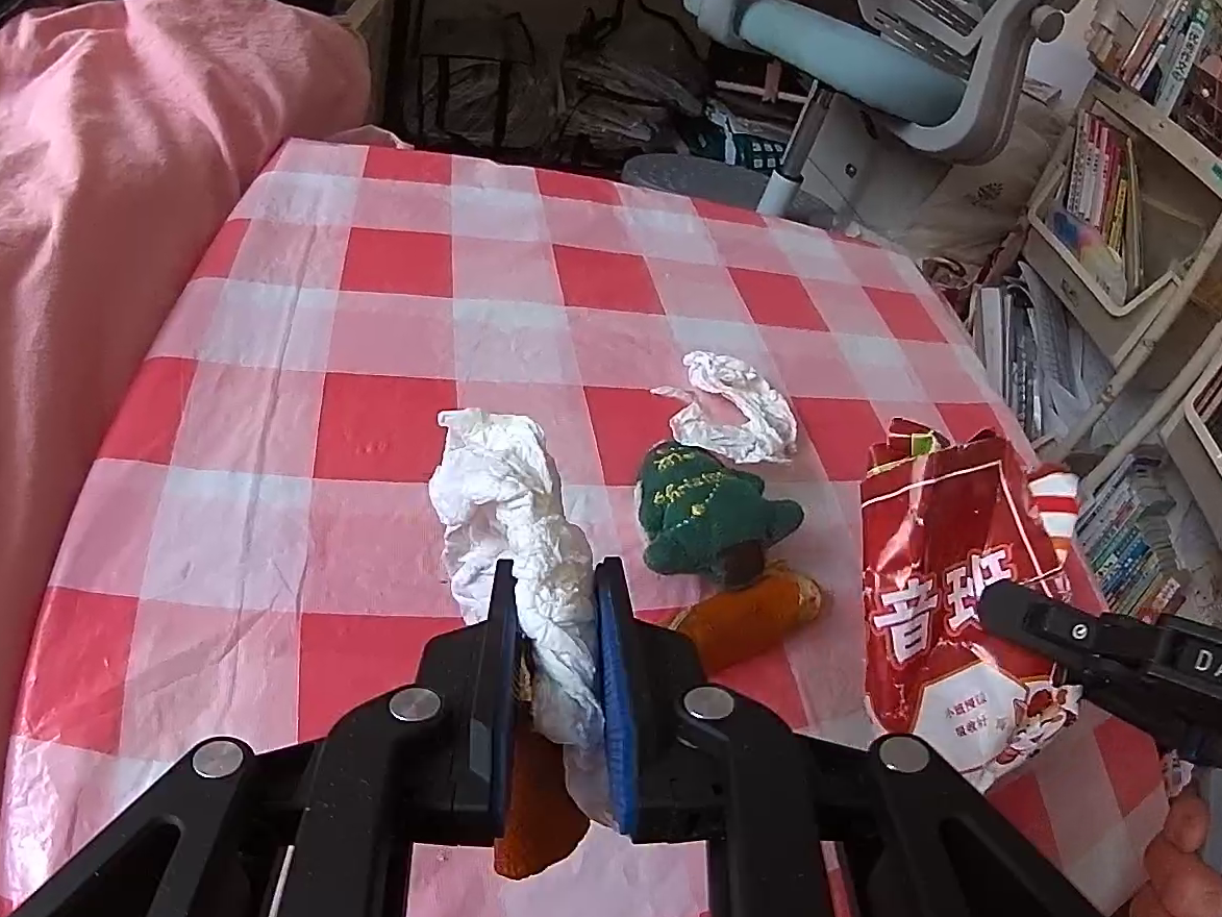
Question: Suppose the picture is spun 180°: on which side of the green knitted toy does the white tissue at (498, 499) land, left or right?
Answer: right

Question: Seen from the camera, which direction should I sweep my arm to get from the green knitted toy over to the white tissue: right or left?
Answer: left

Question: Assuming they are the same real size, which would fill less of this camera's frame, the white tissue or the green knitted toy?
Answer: the green knitted toy

